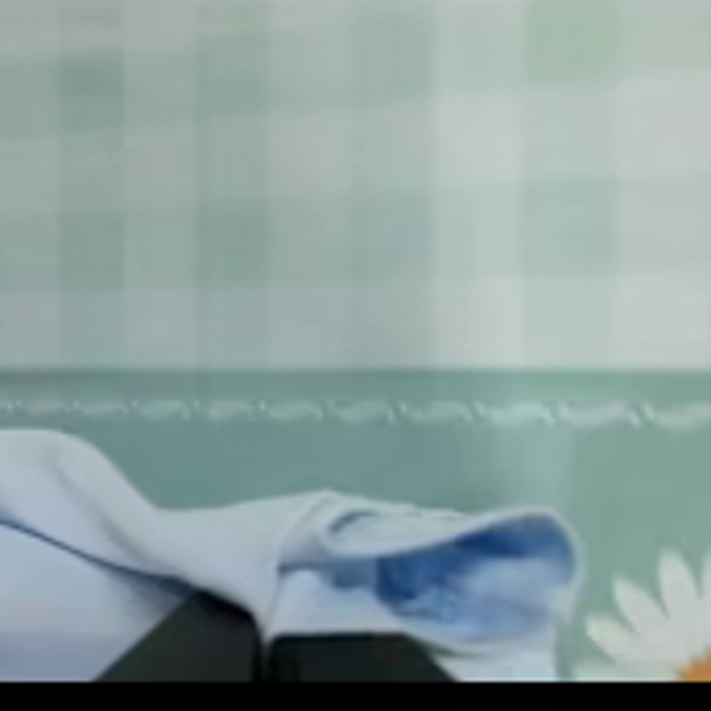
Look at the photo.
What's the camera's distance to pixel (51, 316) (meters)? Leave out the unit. 0.485
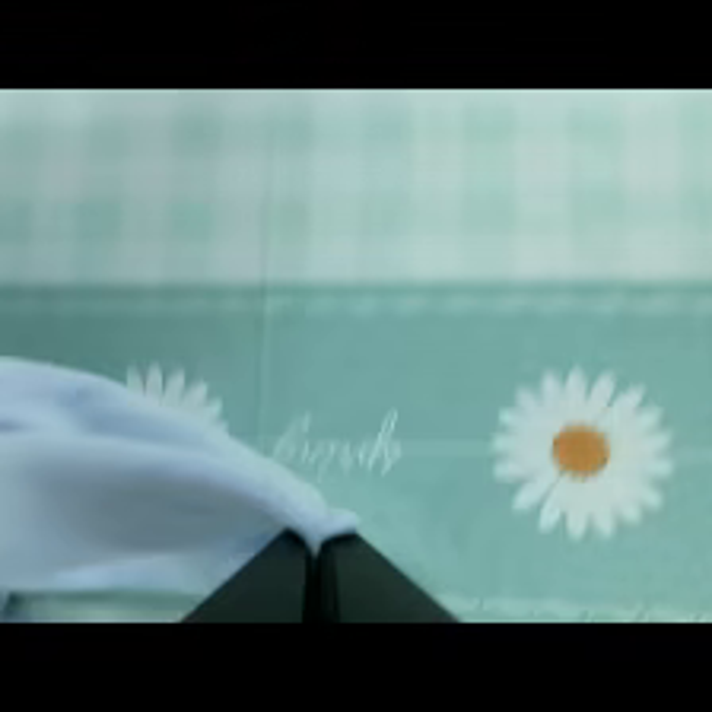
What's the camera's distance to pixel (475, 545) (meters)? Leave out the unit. 0.512
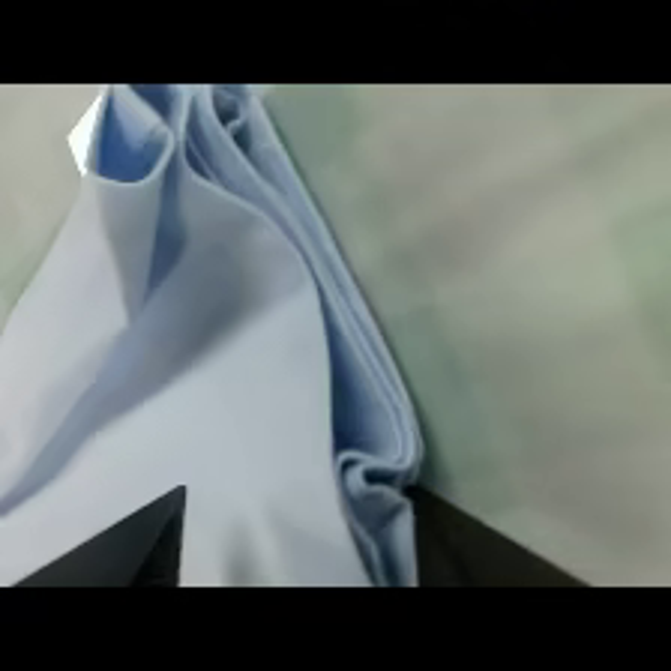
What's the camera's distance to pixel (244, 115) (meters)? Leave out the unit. 0.178
